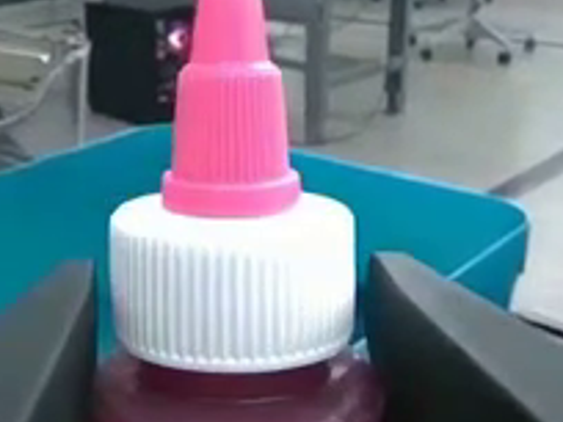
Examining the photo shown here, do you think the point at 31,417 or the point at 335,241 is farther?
the point at 335,241

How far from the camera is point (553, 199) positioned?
113.46 inches

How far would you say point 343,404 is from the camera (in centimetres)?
9.6

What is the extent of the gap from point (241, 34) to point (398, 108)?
3754 mm

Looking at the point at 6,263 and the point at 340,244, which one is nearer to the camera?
the point at 340,244

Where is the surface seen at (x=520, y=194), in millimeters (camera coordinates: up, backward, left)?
(57, -2932, -736)

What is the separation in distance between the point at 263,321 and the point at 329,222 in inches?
0.52

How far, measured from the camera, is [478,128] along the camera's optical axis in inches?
140.22

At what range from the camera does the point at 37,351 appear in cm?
7.7

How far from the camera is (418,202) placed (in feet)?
1.168

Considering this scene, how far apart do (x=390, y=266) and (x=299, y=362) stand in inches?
0.68

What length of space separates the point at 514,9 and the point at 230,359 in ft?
18.038

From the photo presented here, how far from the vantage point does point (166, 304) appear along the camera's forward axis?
9.2 cm

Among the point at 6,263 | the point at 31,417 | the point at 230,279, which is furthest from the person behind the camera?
the point at 6,263

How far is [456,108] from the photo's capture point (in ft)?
12.514

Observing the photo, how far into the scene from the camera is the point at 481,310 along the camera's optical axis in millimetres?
92

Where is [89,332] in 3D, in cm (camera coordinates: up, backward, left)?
(-1.2, -8.9, 1.9)

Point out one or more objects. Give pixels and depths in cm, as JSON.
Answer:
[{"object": "pink cap", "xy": [230, 103], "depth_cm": 9.4}]
